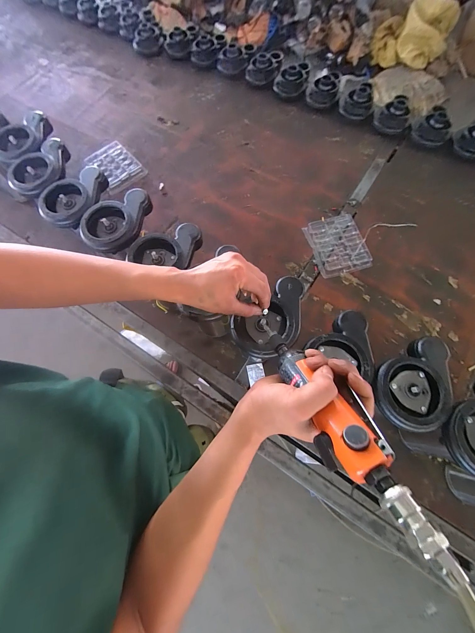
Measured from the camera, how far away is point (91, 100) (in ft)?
3.078

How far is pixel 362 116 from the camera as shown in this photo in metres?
0.871

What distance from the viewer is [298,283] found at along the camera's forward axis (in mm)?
475

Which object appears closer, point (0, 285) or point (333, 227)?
point (0, 285)

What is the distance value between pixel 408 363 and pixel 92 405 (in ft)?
1.621

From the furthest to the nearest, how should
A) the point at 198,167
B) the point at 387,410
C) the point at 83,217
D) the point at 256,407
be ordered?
1. the point at 198,167
2. the point at 83,217
3. the point at 387,410
4. the point at 256,407

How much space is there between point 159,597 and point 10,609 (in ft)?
0.457

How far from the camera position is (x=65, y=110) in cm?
95.0

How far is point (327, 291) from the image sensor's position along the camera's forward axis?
2.208 ft

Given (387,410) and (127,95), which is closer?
(387,410)

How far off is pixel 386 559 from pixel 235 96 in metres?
1.957

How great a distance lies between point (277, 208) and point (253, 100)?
507 mm

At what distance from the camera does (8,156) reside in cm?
62.2

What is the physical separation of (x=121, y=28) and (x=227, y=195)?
965mm

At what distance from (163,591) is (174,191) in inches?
35.18

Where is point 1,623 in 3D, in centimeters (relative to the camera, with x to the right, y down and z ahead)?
(-13.6, 17.7, 14.4)

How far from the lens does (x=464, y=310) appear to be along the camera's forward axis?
653 millimetres

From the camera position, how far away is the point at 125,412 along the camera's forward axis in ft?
1.196

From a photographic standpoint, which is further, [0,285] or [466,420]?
[466,420]

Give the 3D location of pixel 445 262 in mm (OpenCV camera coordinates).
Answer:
(585, -151, 700)

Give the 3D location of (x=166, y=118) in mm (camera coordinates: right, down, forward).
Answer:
(-257, -720, 909)

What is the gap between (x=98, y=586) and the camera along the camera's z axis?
0.201 metres

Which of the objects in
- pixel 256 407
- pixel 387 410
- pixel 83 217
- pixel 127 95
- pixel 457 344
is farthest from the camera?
pixel 127 95
